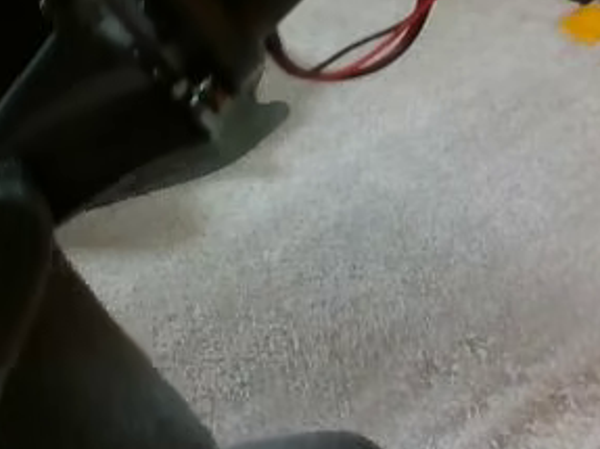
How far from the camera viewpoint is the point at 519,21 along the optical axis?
2.111ft

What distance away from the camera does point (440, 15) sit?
2.110 ft

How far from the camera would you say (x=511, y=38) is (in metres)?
0.633

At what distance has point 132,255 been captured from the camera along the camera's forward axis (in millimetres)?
498

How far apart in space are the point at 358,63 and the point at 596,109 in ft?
0.357

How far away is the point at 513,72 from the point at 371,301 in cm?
17.2

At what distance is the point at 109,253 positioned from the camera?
496mm

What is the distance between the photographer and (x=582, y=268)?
51.7cm

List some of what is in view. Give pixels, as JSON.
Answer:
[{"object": "tent", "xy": [9, 391]}]

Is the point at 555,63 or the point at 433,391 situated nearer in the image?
the point at 433,391

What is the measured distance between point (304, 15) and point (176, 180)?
0.494ft

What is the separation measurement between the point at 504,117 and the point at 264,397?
200 millimetres

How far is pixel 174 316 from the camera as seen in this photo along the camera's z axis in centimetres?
47.8

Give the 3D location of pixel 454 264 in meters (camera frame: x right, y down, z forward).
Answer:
(0.061, 0.016, 0.512)

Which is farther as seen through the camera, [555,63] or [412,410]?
[555,63]

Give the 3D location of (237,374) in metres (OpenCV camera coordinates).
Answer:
(-0.023, 0.054, 0.460)

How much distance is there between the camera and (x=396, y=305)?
492mm
